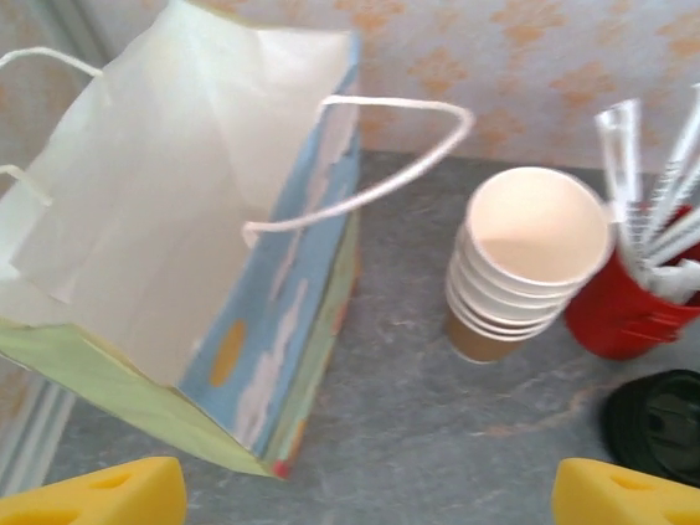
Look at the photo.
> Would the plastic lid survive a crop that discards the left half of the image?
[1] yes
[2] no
1
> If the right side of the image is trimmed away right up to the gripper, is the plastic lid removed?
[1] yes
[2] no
1
